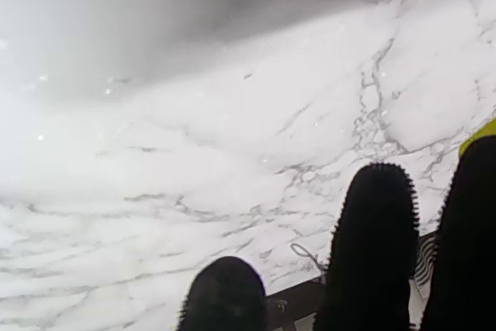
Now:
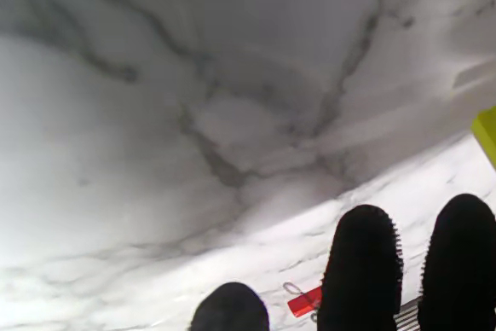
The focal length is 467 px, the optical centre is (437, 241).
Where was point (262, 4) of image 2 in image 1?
out of view
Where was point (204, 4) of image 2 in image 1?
out of view
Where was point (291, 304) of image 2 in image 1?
out of view
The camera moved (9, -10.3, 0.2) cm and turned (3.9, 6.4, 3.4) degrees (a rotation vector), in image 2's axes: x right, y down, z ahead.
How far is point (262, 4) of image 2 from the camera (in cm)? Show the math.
Same point in image 1: out of view, so can't triangulate
Depth by eye ≈ 6.3 cm
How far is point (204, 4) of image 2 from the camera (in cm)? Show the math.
Same point in image 1: out of view, so can't triangulate
Depth by eye ≈ 5.9 cm
